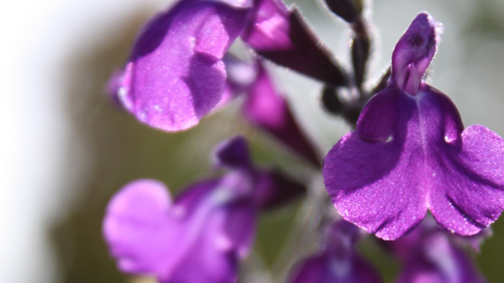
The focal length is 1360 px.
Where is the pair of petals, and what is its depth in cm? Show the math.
Pixel: (419, 155)
Opposite edges: (398, 43), (444, 227)
Size in pixels = sqrt((444 - 398)^2 + (227 - 43)^2) = 190 px
Actual size: about 1.4 cm
Depth = focal length * actual size / size in pixels = 1360 * 1.4 / 190 = 10.0 cm
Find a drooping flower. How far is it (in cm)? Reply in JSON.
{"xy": [208, 34], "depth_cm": 11.1}
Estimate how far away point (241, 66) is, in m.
0.13
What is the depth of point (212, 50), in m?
0.11
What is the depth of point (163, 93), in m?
0.11
